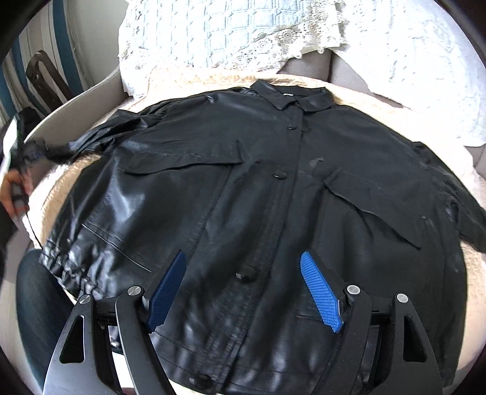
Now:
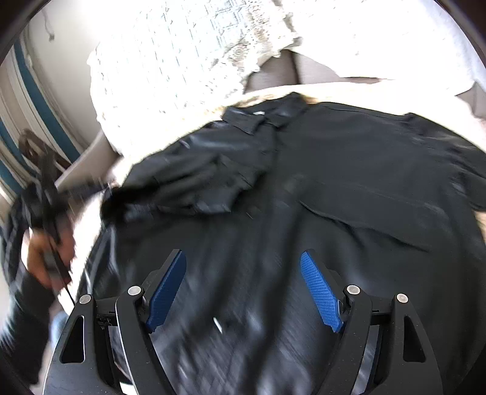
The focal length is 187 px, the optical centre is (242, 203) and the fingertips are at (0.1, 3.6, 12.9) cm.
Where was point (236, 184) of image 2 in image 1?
[260, 148]
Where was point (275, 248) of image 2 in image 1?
[299, 209]
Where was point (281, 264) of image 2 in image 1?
[305, 224]
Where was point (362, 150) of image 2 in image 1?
[377, 156]
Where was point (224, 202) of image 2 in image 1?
[246, 160]
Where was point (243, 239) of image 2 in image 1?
[264, 197]
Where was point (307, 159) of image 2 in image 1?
[329, 147]
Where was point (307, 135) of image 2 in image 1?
[331, 127]
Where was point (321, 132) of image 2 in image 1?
[343, 129]
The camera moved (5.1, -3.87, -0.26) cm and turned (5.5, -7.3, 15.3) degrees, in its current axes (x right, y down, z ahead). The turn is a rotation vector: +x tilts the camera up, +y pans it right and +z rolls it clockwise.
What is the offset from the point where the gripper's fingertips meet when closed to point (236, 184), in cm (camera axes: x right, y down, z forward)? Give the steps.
In image 1: (260, 148)
Lens distortion: small
Without the rotation = (260, 148) rotated by (-5.5, 7.3, -15.3) degrees = (271, 160)
Disparity in x = 271 - 236 = 35 px
Pixels from centre = 271 - 242 = 29 px
Depth = (focal length × move right - pixels from centre × move ahead) / disparity = (187 × 5.1 - 29 × (-0.26)) / 35 = (953.7 - (-7.54)) / 35 = 961.24 / 35 = 27.5 cm
Right of the camera = (x - centre x) × depth / focal length = (236 - 242) × 27.5 / 187 = -0.9 cm
Down from the camera = (y - centre y) × depth / focal length = (184 - 203) × 27.5 / 187 = -2.8 cm
From the fingertips = (right, down, depth) - fingertips = (-0.9, -2.8, 27.5) - (0.1, 3.6, 12.9) = (-1.0, -6.4, 14.6) cm
Between the fingers? no
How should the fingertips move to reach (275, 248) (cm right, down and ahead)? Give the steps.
In image 1: (299, 209)
Lens distortion: small
Without the rotation = (299, 209) rotated by (-5.5, 7.3, -15.3) degrees = (328, 208)
Disparity in x = 328 - 275 = 53 px
Pixels from centre = 328 - 242 = 86 px
Depth = (focal length × move right - pixels from centre × move ahead) / disparity = (187 × 5.1 - 86 × (-0.26)) / 53 = (953.7 - (-22.36)) / 53 = 976.06 / 53 = 18.4 cm
Right of the camera = (x - centre x) × depth / focal length = (275 - 242) × 18.4 / 187 = 3.2 cm
Down from the camera = (y - centre y) × depth / focal length = (248 - 203) × 18.4 / 187 = 4.4 cm
From the fingertips = (right, down, depth) - fingertips = (3.2, 4.4, 18.4) - (0.1, 3.6, 12.9) = (3.1, 0.8, 5.5) cm
Between the fingers? no
